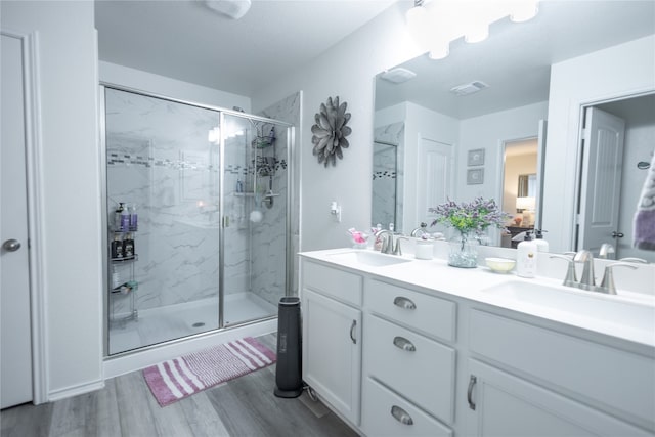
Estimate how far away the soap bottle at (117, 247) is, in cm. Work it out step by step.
Edges: (116, 236), (116, 258)
Physical size ≈ 20.1 cm
Size in pixels = 258 - 236 = 22 px
Focal length ≈ 310 px
Depth = focal length × physical size / size in pixels = 310 × 20.1 / 22 = 283.2 cm
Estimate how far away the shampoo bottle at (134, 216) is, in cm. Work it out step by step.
Edges: (134, 204), (133, 231)
Physical size ≈ 25.0 cm
Size in pixels = √((134 - 133)² + (231 - 204)²) = 27 px
Depth = focal length × physical size / size in pixels = 310 × 25.0 / 27 = 287.0 cm
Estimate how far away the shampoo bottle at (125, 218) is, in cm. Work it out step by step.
Edges: (125, 204), (125, 231)
Physical size ≈ 24.3 cm
Size in pixels = 231 - 204 = 27 px
Depth = focal length × physical size / size in pixels = 310 × 24.3 / 27 = 279.0 cm
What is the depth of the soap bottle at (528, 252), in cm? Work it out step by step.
Edges: (528, 231), (525, 277)
Physical size ≈ 19.5 cm
Size in pixels = √((528 - 525)² + (277 - 231)²) = 46 px
Depth = focal length × physical size / size in pixels = 310 × 19.5 / 46 = 131.4 cm
